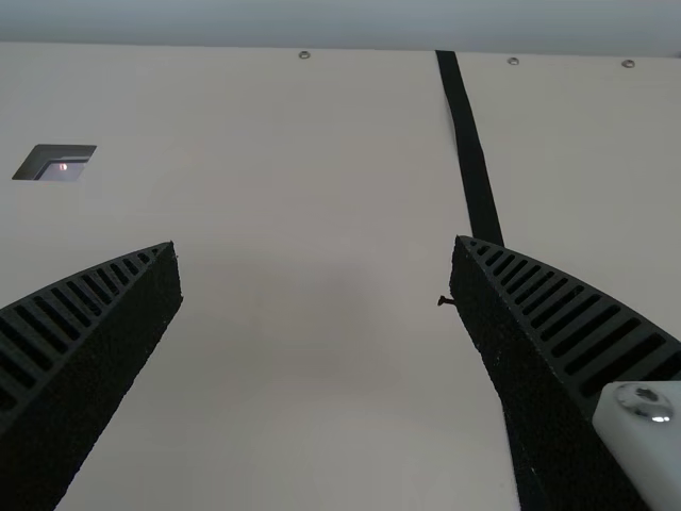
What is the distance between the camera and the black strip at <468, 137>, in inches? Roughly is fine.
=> The black strip at <468, 137> sits about 17 in away.
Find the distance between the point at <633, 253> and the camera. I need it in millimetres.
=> Depth: 336 mm.
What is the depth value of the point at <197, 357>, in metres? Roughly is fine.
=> Depth: 0.28 m.
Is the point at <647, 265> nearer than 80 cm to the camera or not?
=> yes
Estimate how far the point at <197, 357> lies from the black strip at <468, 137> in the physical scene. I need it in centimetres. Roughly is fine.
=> approx 32 cm
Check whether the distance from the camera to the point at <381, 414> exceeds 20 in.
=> no
